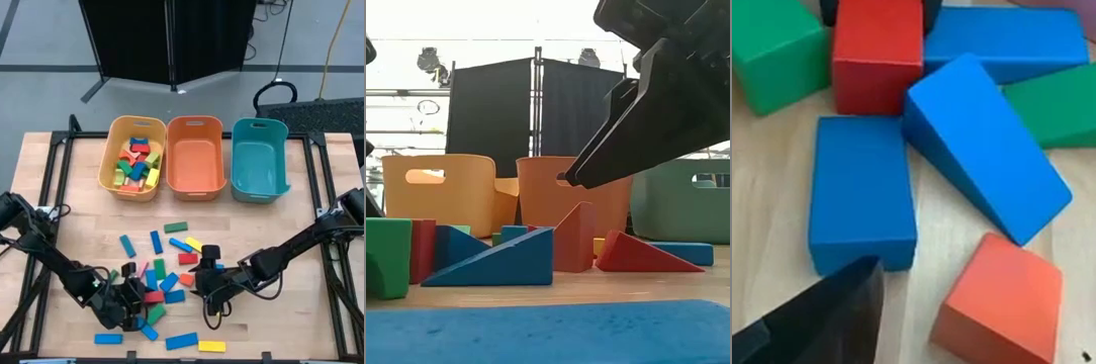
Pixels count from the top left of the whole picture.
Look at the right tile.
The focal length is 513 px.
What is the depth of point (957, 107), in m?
0.17
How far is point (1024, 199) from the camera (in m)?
0.17
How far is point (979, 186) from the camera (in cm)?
16.8
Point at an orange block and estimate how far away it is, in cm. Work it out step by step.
Location: (998, 304)
Edges: (956, 282), (1055, 339)
Apparent size = sqrt((1055 - 956)**2 + (339 - 282)**2) = 114 px
Real size ~ 2.8 cm
Distance = focal length * real size / apparent size = 513 * 2.8 / 114 = 12.6 cm
